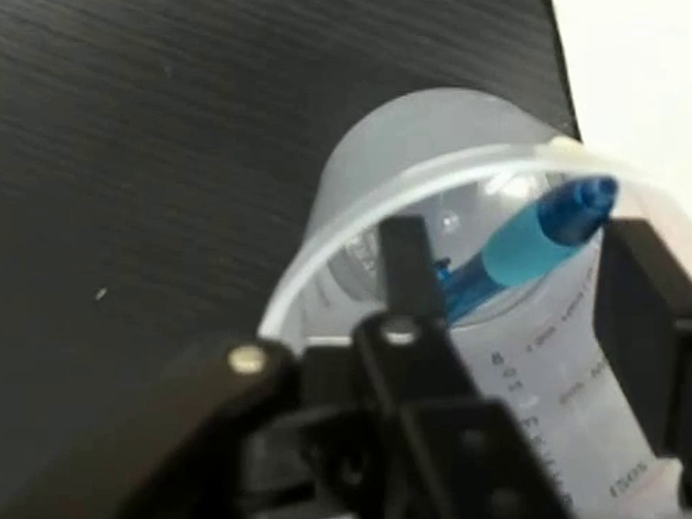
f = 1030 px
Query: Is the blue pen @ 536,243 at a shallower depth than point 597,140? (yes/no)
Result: Yes
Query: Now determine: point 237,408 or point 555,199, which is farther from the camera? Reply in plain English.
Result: For point 237,408 versus point 555,199, the deeper object is point 555,199.
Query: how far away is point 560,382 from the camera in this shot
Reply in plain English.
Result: In this image, the depth of point 560,382 is roughly 24.2 cm.
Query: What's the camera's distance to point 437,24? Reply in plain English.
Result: The range from the camera to point 437,24 is 24.9 cm.
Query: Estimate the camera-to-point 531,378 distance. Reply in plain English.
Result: The camera sees point 531,378 at a depth of 24.9 cm.
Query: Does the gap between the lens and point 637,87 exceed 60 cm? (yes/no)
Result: No
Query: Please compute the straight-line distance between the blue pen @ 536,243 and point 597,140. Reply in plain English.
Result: Taking depth into account, the blue pen @ 536,243 and point 597,140 are 10.8 cm apart.
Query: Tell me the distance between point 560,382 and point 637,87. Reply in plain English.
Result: The distance separating point 560,382 and point 637,87 is roughly 7.5 cm.
